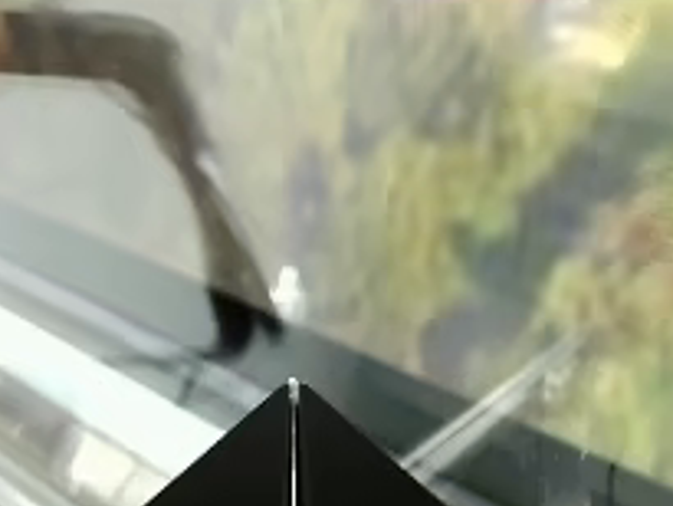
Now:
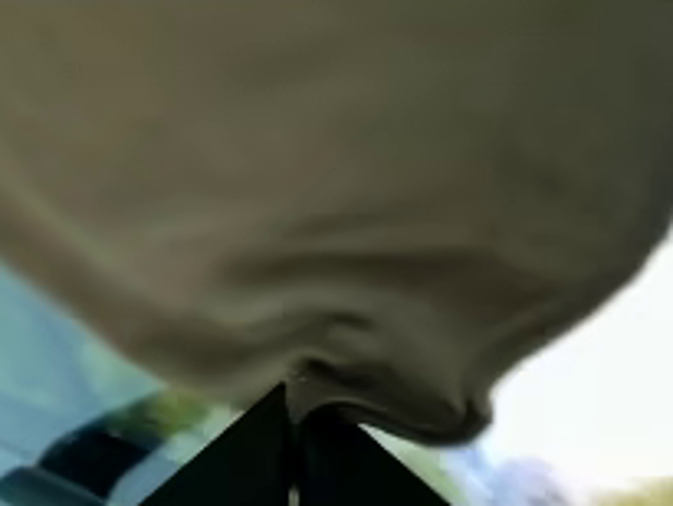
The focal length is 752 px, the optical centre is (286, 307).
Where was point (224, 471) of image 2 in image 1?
on the gripper
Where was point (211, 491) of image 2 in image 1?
on the gripper
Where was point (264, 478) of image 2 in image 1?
on the gripper
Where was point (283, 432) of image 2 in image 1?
on the gripper
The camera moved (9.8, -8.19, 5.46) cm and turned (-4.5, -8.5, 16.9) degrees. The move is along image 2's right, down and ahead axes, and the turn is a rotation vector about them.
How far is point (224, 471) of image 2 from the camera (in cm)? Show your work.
Match in image 1: it moves with the camera, so can't triangulate
Depth ~ 14.3 cm
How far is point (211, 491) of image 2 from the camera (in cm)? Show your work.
Match in image 1: it moves with the camera, so can't triangulate
Depth ~ 13.4 cm
